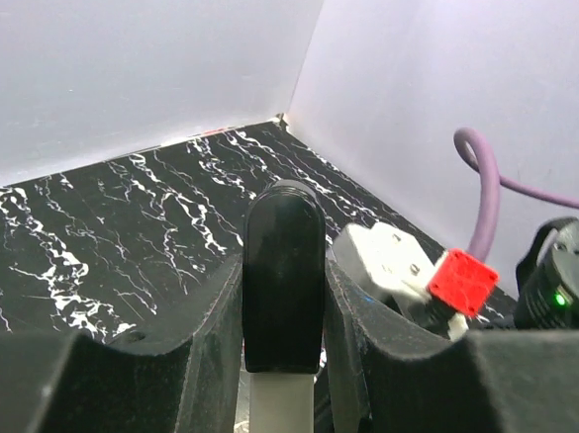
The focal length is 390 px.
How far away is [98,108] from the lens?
643mm

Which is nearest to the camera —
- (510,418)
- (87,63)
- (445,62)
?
(510,418)

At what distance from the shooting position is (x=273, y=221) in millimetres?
128

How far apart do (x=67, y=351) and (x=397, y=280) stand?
127 mm

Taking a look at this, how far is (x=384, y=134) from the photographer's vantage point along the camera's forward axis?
32.68 inches

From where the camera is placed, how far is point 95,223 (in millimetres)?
578

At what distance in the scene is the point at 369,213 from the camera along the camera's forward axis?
2.617 ft

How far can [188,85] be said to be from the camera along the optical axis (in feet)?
2.452

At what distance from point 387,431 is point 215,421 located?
0.043 m

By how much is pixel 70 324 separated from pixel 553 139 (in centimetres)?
75.0

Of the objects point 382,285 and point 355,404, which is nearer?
point 355,404

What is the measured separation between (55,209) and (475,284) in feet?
2.006

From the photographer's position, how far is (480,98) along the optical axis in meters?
0.677

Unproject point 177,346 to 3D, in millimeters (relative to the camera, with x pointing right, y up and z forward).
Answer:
(-18, -21, 63)

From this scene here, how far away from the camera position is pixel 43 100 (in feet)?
1.874

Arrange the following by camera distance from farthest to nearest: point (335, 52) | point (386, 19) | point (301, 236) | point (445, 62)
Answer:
point (335, 52) > point (386, 19) > point (445, 62) > point (301, 236)

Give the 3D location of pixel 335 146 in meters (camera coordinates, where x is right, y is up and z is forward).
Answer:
(0.110, 0.167, 0.935)

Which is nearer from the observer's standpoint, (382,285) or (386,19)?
(382,285)

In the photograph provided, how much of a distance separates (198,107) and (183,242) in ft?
1.088

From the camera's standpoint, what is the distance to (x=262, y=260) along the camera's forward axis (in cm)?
12.9

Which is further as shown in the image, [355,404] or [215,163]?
[215,163]

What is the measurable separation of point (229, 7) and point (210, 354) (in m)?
0.750

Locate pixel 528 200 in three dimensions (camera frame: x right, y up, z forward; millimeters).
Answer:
(417, 28, 672)
